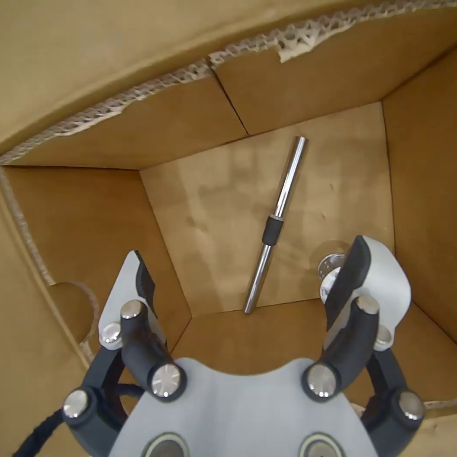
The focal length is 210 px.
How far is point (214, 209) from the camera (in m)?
0.270
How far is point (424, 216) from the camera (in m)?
0.192
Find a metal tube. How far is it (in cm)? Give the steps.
Location: (281, 204)
Opposite edges: (248, 313), (299, 136)
Size in the image = √((299 − 248)² + (313 − 136)²) = 184 px
True size ≈ 23.2 cm
Distance from the camera = focal length × true size ÷ size in the image = 210 × 23.2 ÷ 184 = 26.5 cm
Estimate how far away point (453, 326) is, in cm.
17.2
